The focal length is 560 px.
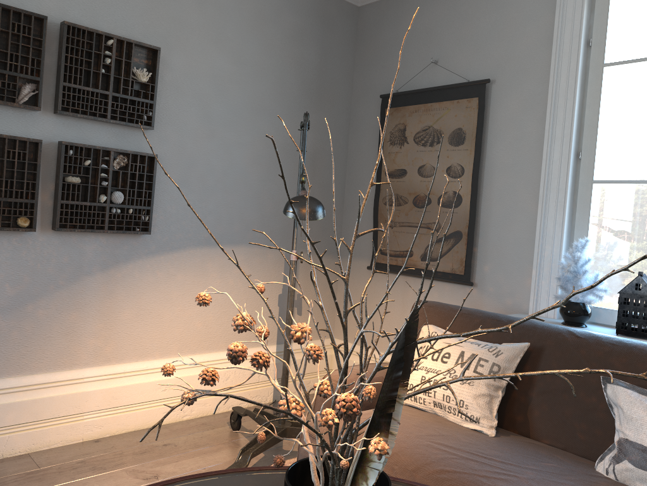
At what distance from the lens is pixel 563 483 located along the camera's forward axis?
1.69m

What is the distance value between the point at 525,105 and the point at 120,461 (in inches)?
105

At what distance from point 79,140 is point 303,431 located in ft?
7.29

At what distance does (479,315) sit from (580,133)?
1092 mm

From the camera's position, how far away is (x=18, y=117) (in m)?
2.50

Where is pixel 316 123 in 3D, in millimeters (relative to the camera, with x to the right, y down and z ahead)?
(-44, -758, 3680)

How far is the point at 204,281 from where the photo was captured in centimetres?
320

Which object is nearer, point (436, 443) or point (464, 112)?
point (436, 443)

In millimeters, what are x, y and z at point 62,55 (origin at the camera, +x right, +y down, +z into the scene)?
(-1180, -831, 2536)

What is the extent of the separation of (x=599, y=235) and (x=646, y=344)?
2.67ft

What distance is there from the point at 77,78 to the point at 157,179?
2.04ft

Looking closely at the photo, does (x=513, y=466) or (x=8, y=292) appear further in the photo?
(x=8, y=292)

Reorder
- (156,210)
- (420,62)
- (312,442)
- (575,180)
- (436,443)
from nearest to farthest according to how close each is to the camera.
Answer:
(436,443)
(312,442)
(575,180)
(156,210)
(420,62)

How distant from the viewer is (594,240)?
2.70m

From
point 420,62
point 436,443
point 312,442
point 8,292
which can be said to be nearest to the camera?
point 436,443

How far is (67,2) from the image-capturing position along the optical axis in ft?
8.53

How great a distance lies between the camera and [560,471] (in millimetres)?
1792

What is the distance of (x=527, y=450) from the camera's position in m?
1.96

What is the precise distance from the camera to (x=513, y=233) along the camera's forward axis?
296 centimetres

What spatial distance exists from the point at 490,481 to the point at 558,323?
1.18m

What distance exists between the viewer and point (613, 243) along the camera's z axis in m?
2.63

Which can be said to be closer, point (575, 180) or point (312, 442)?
point (312, 442)

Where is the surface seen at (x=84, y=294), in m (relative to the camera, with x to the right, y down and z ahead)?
(-1.18, 0.27, 2.75)
